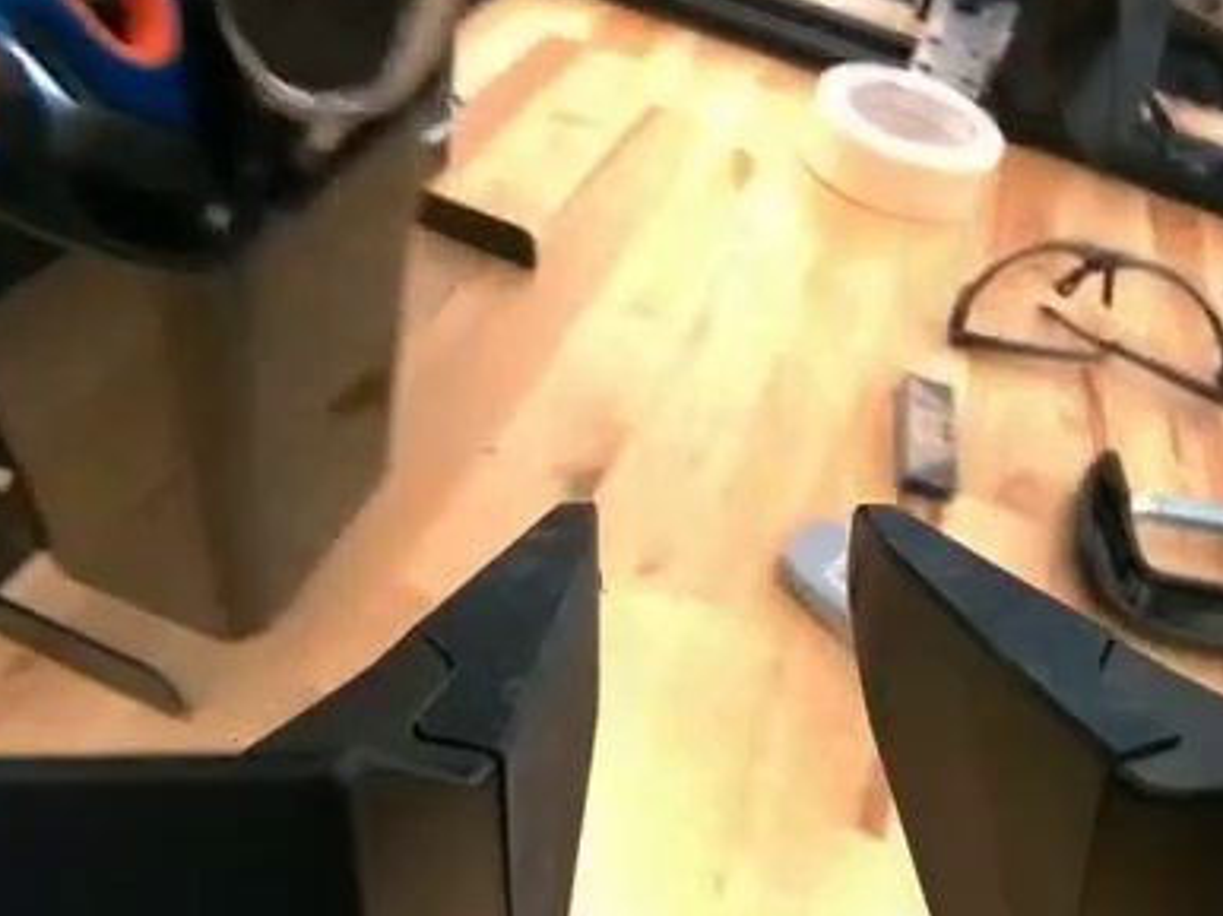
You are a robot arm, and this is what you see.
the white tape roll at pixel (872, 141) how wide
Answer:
Roughly 4.1 in
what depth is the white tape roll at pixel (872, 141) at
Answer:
Roughly 22.7 in
